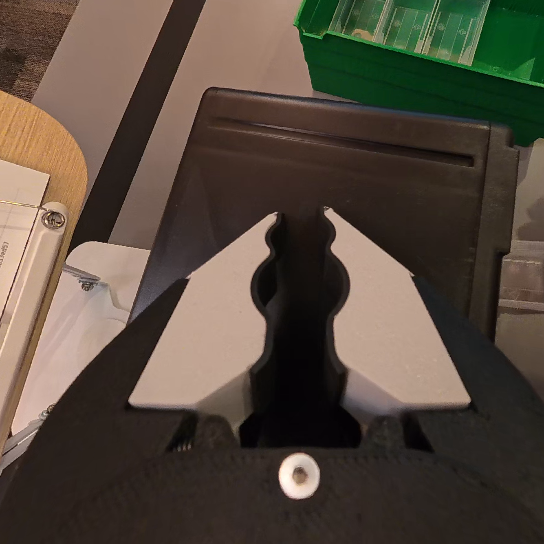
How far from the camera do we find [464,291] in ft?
0.44

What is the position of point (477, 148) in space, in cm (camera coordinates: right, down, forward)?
(9.8, -5.8, 14.2)

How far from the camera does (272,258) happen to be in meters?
0.10

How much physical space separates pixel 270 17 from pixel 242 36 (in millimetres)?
48

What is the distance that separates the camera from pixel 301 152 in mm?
158

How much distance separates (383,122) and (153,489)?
0.16 m

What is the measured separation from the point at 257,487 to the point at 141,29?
584 mm

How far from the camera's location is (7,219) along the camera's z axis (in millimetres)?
220

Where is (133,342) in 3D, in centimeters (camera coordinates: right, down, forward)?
(-3.1, 1.6, 8.0)

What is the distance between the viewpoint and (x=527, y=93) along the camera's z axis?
0.871 feet

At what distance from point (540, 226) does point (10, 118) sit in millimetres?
475

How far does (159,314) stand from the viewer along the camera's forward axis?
8.7 centimetres

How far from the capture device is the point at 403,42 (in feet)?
1.25

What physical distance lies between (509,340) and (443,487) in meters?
0.35

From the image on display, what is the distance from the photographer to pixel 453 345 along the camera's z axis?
0.07 meters

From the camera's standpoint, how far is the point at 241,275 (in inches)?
3.82

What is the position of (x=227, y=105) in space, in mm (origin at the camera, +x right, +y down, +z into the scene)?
(-22, -89, 171)
